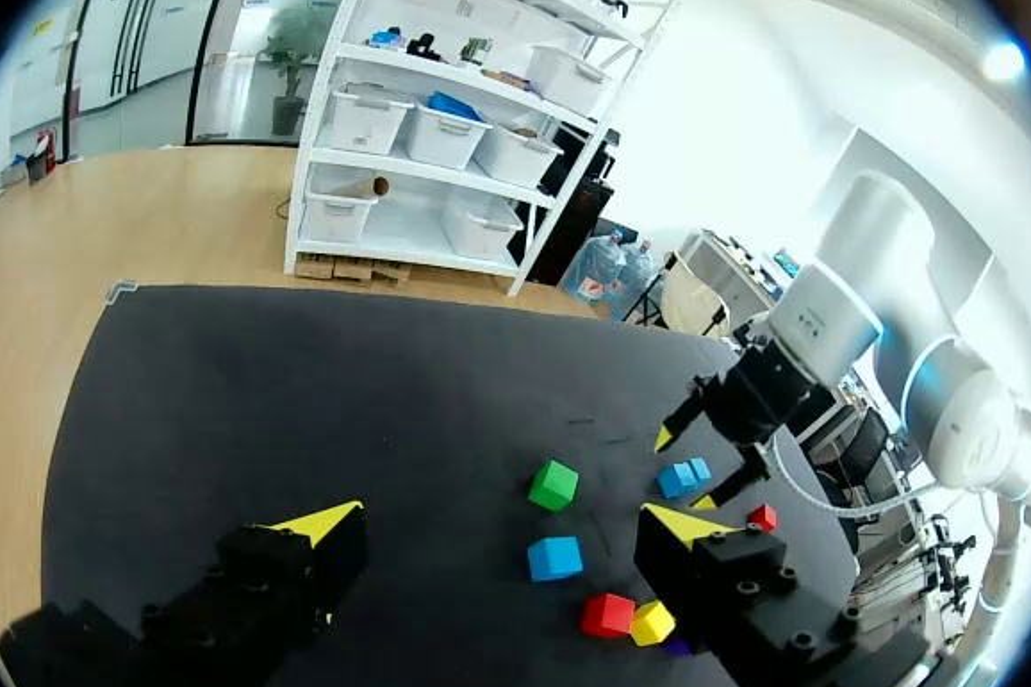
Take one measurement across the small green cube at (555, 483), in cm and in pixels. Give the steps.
True size ~ 4.1 cm
Edge pixels: (544, 507), (565, 465)
Size in pixels = sqrt((565 - 544)**2 + (507 - 465)**2) = 47 px
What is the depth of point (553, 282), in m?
2.16
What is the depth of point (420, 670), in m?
0.19
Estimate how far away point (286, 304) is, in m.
0.34
